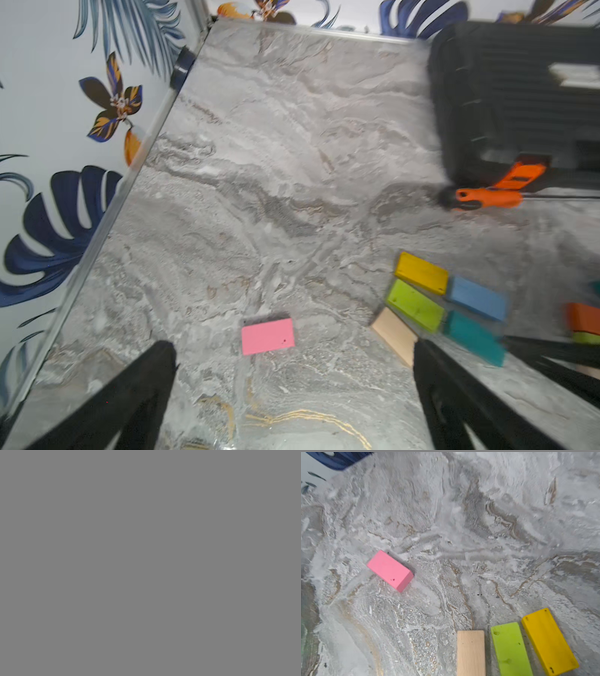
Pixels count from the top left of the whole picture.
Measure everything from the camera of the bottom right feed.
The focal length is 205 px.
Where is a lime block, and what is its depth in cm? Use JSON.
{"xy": [513, 656], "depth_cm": 20.4}
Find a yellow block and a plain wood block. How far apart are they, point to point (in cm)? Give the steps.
Yellow block: pixel (549, 642), depth ≈ 20.5 cm
Plain wood block: pixel (470, 662), depth ≈ 20.8 cm
Difference across the image ≈ 8.1 cm
Depth difference = 20.8 - 20.5 = 0.3 cm
Distance = √(difference across the image² + depth difference²) = √(8.1² + 0.3²) = 8.1 cm
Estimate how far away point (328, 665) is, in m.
0.240
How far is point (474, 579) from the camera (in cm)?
25.7
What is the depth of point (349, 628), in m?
0.255
